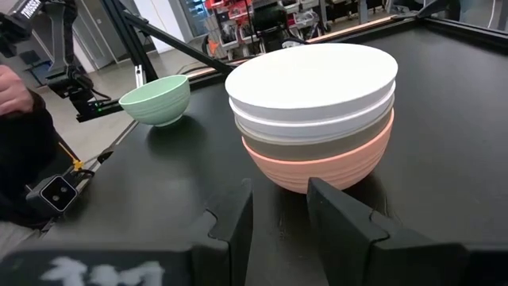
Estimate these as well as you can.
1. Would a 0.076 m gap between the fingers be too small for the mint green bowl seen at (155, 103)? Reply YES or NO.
YES.
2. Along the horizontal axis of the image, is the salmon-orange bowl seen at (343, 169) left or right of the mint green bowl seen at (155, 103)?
Right.
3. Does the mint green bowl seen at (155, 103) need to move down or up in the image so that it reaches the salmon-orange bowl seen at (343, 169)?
Down.
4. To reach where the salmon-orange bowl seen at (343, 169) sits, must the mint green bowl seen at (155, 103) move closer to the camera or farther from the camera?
Closer.
